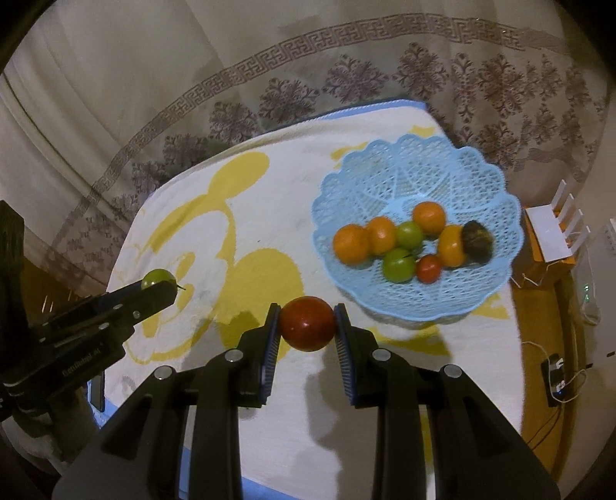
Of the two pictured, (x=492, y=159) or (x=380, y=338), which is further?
(x=492, y=159)

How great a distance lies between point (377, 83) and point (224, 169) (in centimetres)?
39.2

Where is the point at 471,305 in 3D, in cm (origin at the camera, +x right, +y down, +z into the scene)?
(12.4, 3.9, 14.2)

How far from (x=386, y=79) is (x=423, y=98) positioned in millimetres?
101

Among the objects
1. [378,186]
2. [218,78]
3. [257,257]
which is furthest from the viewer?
[218,78]

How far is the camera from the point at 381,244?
0.226 meters

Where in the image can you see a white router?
[551, 227]

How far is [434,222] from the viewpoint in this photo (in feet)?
0.686

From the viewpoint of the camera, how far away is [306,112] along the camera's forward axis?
19.11 inches

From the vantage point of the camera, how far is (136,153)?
1.753ft

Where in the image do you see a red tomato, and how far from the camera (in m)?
(307, 323), 0.105 m

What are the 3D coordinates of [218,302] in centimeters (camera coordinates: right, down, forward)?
(-12.1, 7.1, 31.2)

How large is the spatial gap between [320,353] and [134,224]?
64.2cm

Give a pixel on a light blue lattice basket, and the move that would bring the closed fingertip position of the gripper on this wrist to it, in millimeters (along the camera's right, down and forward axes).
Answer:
[385,181], offset (98, -125, 144)

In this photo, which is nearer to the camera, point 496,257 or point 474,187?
point 496,257

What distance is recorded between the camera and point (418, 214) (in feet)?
0.718

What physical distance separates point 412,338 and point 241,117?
0.575 m

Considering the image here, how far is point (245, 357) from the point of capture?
3.08 inches

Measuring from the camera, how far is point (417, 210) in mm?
222

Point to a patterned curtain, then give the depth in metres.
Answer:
[347, 77], 0.395 metres

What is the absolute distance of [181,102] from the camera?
42.4 centimetres
